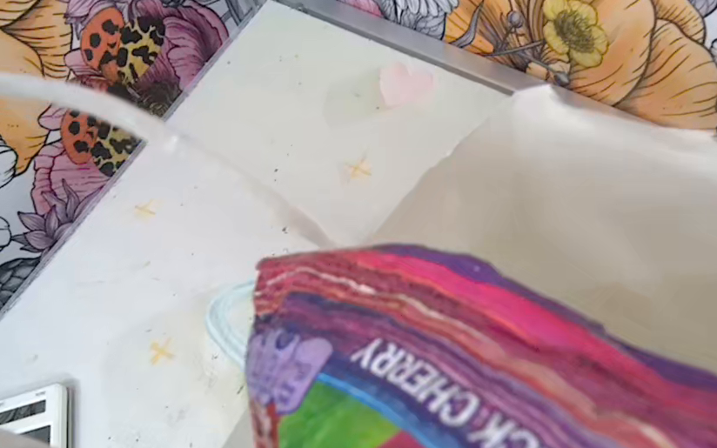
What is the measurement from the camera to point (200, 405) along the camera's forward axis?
0.45 m

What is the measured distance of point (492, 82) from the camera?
1.830ft

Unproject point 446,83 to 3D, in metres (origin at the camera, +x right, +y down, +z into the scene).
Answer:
(0.083, -0.113, 0.556)

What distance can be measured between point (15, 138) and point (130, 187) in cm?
9.7

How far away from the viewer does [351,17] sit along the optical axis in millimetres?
646

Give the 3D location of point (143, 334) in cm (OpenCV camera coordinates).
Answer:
(-17.5, 8.9, 49.2)

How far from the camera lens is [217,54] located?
70.6 centimetres

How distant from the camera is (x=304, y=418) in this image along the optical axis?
80 millimetres

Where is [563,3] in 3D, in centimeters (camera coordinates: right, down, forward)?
(16.5, -15.8, 48.9)

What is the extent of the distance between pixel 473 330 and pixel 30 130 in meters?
0.58

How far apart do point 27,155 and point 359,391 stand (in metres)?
0.58

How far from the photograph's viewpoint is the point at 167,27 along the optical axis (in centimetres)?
65.4

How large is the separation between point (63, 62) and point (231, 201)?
190 millimetres

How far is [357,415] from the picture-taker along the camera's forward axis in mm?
75

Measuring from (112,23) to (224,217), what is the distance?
0.682 feet

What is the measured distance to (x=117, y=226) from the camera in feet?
1.83

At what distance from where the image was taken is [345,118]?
0.56 m
